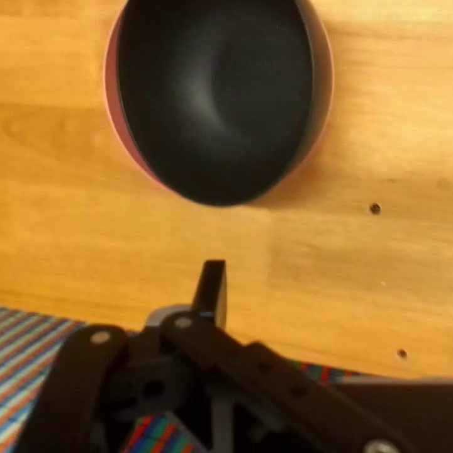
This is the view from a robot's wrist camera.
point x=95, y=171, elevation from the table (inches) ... 0.0
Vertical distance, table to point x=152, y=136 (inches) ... 2.1
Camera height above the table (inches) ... 14.9
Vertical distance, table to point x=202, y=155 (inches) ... 1.1
